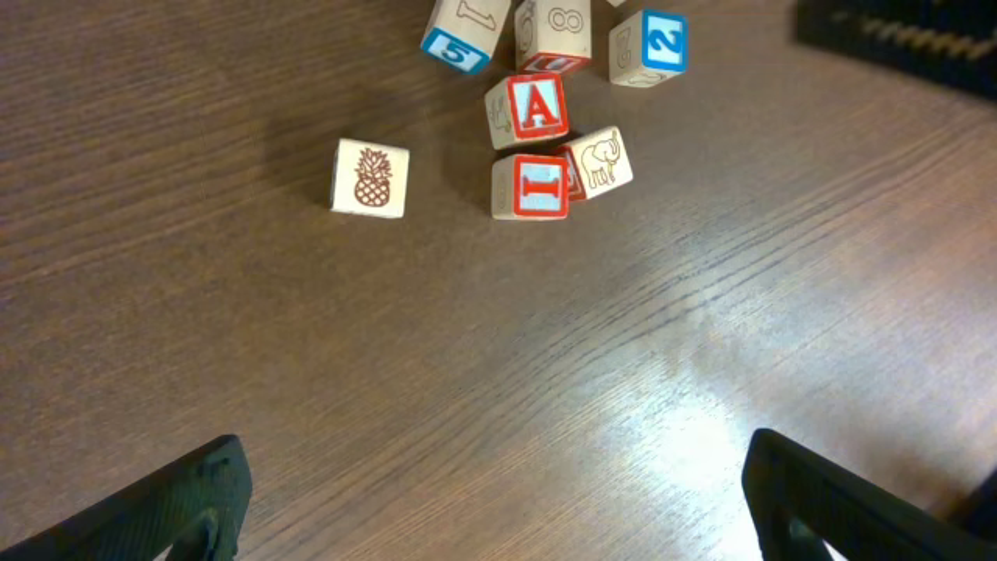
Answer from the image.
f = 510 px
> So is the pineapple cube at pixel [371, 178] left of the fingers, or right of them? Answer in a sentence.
Relative to the end effector, the pineapple cube at pixel [371, 178] falls on the left.
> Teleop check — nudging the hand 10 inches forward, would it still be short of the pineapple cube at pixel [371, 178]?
No.
